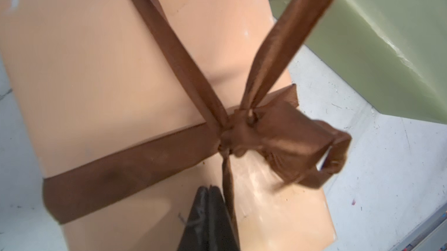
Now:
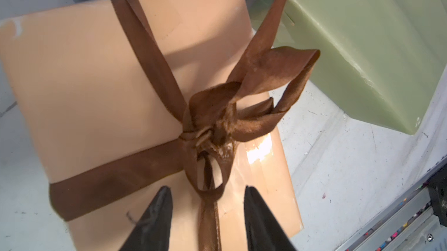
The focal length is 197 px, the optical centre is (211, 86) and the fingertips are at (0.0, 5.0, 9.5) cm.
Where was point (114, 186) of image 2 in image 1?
[117, 183]
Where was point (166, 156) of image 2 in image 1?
[180, 147]
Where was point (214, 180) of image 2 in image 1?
[233, 176]
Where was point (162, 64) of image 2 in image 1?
[173, 40]
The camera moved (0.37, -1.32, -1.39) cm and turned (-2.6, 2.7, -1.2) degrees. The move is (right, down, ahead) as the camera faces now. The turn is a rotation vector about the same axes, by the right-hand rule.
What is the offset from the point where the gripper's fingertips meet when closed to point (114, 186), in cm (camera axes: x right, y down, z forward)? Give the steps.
In image 1: (117, 183)
Lens distortion: small
With the camera's turn undone = (117, 183) rotated by (2.6, -2.7, 1.2) degrees = (106, 172)
Disparity in y = 172 - 186 = -14 px
Pixels from centre = 172 - 86 = 86 px
Depth = (focal length * move down - pixels from centre * move ahead) / disparity = (197 * (-1.32) - 86 * (-1.39)) / (-14) = (-260.04 - (-119.54)) / (-14) = -140.5 / (-14) = 10.0 cm
Right of the camera ≈ -4.9 cm
Down from the camera ≈ 4.8 cm
Offset = (right, down, depth) - fingertips = (-4.9, 4.8, 10.0) - (0.0, 5.0, 9.5) = (-4.9, -0.2, 0.5) cm
Between the fingers? maybe
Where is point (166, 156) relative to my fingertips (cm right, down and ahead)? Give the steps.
In image 1: (180, 147)
Lens distortion: small
With the camera's turn undone = (180, 147) rotated by (2.6, -2.7, 1.2) degrees = (170, 137)
Disparity in y = 137 - 156 = -19 px
Pixels from centre = 137 - 86 = 51 px
Depth = (focal length * move down - pixels from centre * move ahead) / disparity = (197 * (-1.32) - 51 * (-1.39)) / (-19) = (-260.04 - (-70.89)) / (-19) = -189.15 / (-19) = 10.0 cm
Right of the camera ≈ -2.2 cm
Down from the camera ≈ 3.3 cm
Offset = (right, down, depth) - fingertips = (-2.2, 3.3, 10.0) - (0.0, 5.0, 9.5) = (-2.2, -1.7, 0.5) cm
Between the fingers? maybe
